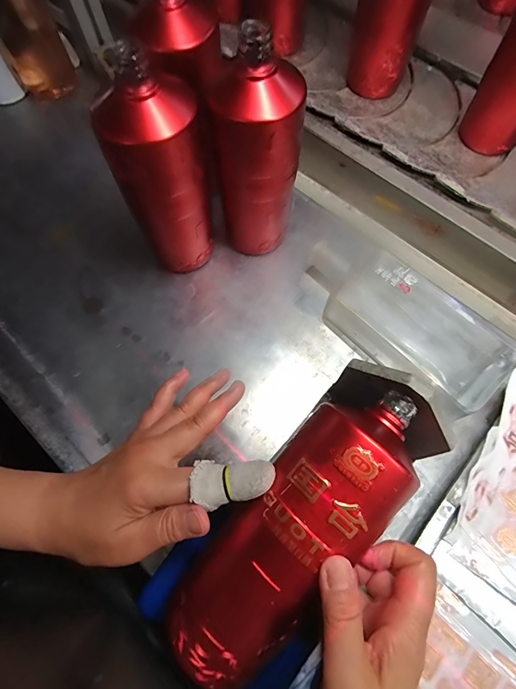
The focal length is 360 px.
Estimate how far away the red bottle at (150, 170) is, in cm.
35.4
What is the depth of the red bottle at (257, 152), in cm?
36.0
